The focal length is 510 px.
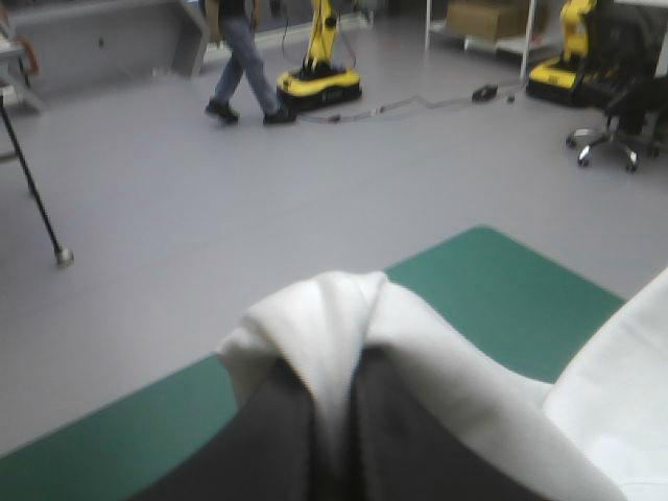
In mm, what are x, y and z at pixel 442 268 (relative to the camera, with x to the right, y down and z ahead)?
(221, 87, 1018)

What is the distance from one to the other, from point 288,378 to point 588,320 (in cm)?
90.0

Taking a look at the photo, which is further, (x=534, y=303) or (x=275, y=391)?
(x=534, y=303)

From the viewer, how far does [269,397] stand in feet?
0.276

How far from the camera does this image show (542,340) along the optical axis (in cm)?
83.8

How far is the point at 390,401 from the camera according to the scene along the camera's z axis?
83 millimetres

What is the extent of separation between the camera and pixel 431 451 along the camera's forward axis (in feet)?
0.227

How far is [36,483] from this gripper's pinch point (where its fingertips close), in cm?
76.2

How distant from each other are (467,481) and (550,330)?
880mm

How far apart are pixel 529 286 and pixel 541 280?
30 mm

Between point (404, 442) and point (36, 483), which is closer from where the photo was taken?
point (404, 442)

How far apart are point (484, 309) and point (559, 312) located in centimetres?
12.3

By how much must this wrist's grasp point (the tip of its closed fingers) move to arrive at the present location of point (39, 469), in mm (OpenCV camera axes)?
(-398, 303, 591)

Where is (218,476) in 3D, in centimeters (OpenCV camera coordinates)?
(-1.3, 3.0, 6.3)

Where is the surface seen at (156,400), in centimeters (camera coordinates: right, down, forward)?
(-26.6, 26.9, 79.7)

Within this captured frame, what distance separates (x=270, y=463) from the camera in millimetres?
66

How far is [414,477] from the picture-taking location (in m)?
0.062

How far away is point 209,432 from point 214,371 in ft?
0.378

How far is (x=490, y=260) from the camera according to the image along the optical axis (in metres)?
1.029

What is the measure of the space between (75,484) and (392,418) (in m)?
0.767

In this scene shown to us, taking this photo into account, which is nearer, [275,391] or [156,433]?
[275,391]

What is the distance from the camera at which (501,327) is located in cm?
87.0

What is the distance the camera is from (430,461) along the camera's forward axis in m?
0.066

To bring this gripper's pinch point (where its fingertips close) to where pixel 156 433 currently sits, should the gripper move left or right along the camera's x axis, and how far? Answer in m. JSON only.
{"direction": "left", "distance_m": 0.250}

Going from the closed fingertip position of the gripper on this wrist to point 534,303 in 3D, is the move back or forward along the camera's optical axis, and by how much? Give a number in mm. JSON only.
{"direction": "forward", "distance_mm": 794}
